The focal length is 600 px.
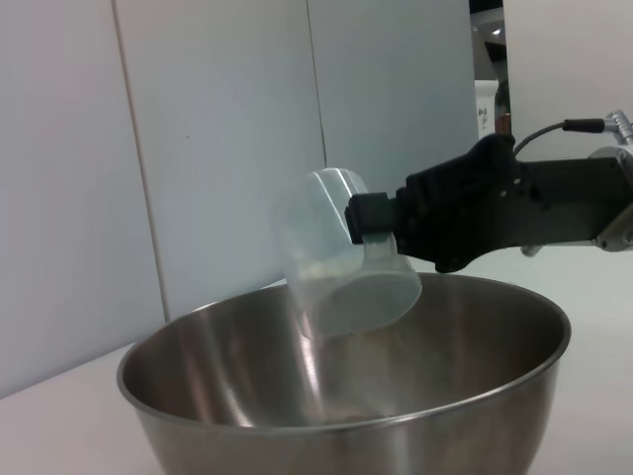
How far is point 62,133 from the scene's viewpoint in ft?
1.93

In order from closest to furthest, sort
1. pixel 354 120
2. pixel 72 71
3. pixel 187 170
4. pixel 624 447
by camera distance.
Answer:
pixel 624 447, pixel 72 71, pixel 187 170, pixel 354 120

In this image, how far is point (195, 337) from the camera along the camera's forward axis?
1.180 ft

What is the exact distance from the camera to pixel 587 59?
243.5 centimetres

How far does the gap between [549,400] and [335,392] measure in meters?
0.17

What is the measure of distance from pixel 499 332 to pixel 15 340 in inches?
16.73

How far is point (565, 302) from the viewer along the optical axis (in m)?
0.60

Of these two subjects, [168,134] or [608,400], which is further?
[168,134]

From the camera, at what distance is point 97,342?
61.6 cm

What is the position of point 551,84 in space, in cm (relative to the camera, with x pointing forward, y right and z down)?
(256.0, 101.6, -65.6)

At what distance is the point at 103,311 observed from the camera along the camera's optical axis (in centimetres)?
62.2

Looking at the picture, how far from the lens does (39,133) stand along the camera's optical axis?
0.57 m

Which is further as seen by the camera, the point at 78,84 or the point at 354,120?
the point at 354,120

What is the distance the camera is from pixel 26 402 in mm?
512

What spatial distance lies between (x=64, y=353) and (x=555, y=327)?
1.529 feet

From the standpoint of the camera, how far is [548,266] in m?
0.75

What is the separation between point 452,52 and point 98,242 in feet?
3.08

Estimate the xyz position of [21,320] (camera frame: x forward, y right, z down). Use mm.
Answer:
(551, -261, 72)

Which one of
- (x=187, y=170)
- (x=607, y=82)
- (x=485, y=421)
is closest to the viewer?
(x=485, y=421)

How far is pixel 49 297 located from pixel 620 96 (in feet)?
7.83

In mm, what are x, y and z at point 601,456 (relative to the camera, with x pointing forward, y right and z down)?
(331, 159, 118)

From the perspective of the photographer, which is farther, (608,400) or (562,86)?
(562,86)

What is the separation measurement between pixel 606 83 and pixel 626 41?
0.17 meters
